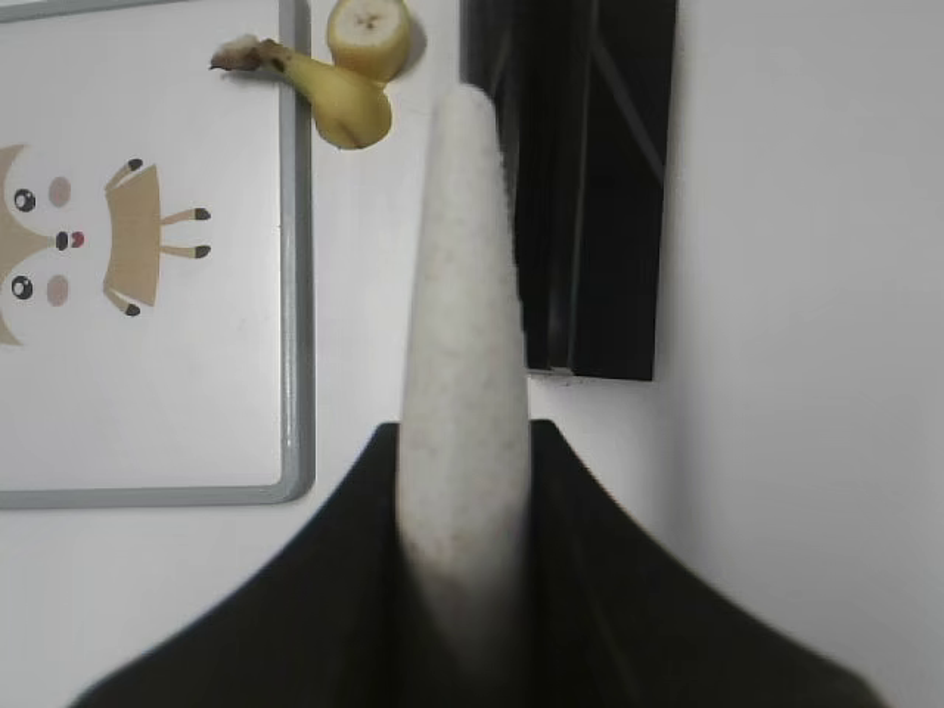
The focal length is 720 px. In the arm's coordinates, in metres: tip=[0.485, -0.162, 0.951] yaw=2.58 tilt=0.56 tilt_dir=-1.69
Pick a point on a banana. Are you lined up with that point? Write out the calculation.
Banana: at (351, 111)
Where the gripper would land: (573, 419)
Error right in the image ≈ -0.088 m
Error up in the image ≈ 0.129 m
Image right, in the arm's axes = (cos(yaw), sin(yaw)) = (cos(2.58), sin(2.58)) = (-0.846, 0.533)
Image up, in the arm's axes = (-sin(yaw), cos(yaw)) = (-0.533, -0.846)
Move = error right × image right + error up × image up = -0.088 × (-0.846, 0.533) + 0.129 × (-0.533, -0.846) = (0.006, -0.156) m
New position = tip + move = (0.485, -0.162) + (0.006, -0.156) = (0.491, -0.318) m
Length of the move = √(0.006² + (-0.156)²) = 0.156 m
Lined up (within 0.02 m)? 0.156 ≥ 0.02, so no
